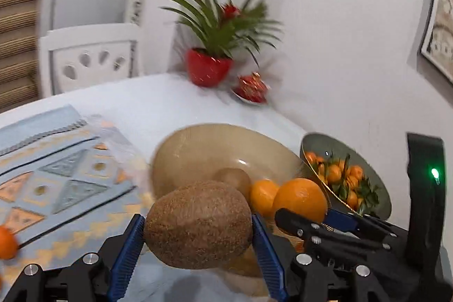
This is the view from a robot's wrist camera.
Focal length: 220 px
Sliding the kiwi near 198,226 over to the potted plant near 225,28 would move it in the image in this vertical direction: up.
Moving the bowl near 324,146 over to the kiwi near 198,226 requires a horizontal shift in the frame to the left.
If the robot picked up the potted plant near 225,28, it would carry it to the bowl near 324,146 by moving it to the right in the frame.
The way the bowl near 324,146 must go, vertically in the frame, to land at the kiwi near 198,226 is down.
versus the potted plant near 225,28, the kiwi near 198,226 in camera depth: closer
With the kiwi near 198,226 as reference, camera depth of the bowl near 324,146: farther.
